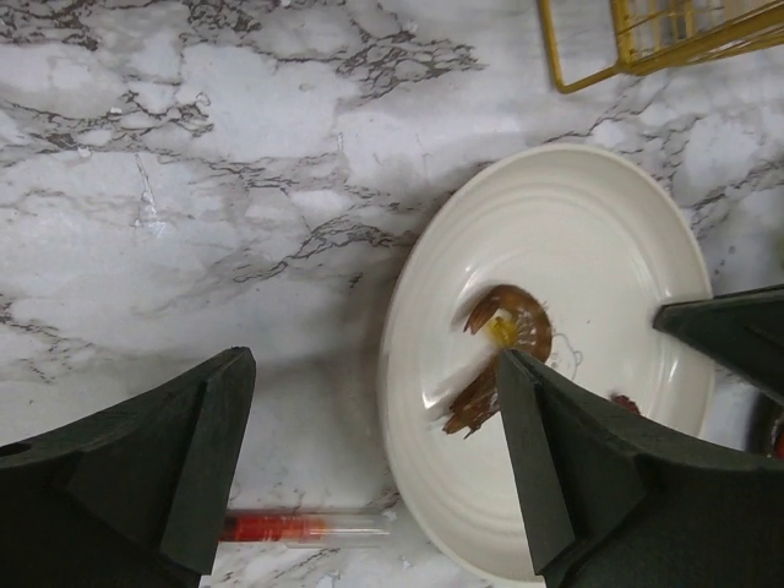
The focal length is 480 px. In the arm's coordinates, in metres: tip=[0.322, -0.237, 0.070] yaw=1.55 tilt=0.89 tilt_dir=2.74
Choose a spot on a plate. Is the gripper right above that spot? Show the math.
Plate: pixel (567, 223)
Going straight down, the gripper lands at: (323, 336)
Offset right in the image ~ 0.123 m
Offset up in the image ~ 0.051 m
Image right, in the arm's axes = (cos(yaw), sin(yaw)) = (cos(1.55), sin(1.55)) = (0.021, 1.000)
Image up, in the arm's axes = (-sin(yaw), cos(yaw)) = (-1.000, 0.021)
Move = offset right * image right + offset up * image up = 0.123 * (0.021, 1.000) + 0.051 * (-1.000, 0.021) = (-0.048, 0.124) m
New position = tip + move = (0.322, -0.237) + (-0.048, 0.124) = (0.274, -0.113) m
Distance to move = sqrt((-0.048)**2 + 0.124**2) = 0.133 m
Lined up (within 0.02 m)? 0.133 >= 0.02, so no
